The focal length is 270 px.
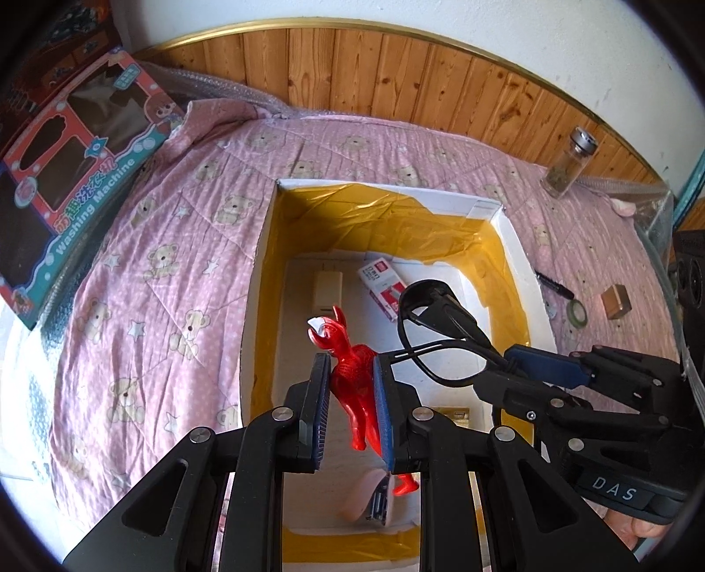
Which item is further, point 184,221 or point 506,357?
point 184,221

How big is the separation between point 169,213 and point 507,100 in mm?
703

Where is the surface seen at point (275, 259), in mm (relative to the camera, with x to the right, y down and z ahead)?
(-67, -29, 239)

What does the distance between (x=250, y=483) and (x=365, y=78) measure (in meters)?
0.614

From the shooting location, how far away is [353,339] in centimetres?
28.0

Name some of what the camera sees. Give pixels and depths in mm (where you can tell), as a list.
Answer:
- glass jar (568, 162)
- white cardboard box (440, 198): 234 mm
- glasses (422, 299)
- brown cube (617, 302)
- cream block (328, 286): 284 mm
- pinkish stapler (368, 492): 189 mm

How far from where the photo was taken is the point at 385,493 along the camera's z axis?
189 millimetres

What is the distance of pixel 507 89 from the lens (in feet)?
1.287

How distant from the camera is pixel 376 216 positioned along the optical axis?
0.840ft

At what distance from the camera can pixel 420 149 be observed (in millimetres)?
467

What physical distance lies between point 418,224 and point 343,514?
0.954ft

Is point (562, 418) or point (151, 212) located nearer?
point (562, 418)

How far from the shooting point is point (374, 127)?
0.491m

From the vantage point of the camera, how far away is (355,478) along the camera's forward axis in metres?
0.212

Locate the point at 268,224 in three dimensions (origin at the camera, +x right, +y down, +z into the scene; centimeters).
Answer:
(-6.3, -5.3, 20.1)

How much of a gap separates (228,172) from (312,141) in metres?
0.166

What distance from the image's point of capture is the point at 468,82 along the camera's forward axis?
1.327 ft

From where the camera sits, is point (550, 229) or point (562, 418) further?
point (550, 229)
